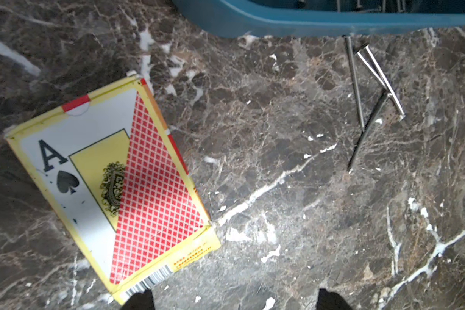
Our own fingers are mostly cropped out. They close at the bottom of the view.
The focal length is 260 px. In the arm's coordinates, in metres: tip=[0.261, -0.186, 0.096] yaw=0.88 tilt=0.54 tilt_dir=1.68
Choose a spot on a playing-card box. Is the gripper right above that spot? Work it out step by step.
Playing-card box: pixel (97, 153)
Going straight down, the gripper lands at: (196, 240)
Offset right in the picture ≈ -0.050 m
Offset up in the picture ≈ 0.051 m
Picture right, in the arm's axes = (cos(yaw), sin(yaw)) = (cos(0.88), sin(0.88)) = (0.637, 0.771)
Picture up, in the arm's axes = (-sin(yaw), cos(yaw)) = (-0.771, 0.637)
Move = offset right * picture right + offset up * picture up = -0.050 * (0.637, 0.771) + 0.051 * (-0.771, 0.637) = (-0.071, -0.006) m
New position = tip + move = (0.261, -0.186) + (-0.071, -0.006) = (0.190, -0.192) m
Distance to move = sqrt((-0.071)^2 + (-0.006)^2) = 0.071 m
Lined up (within 0.02 m)? 0.071 >= 0.02, so no
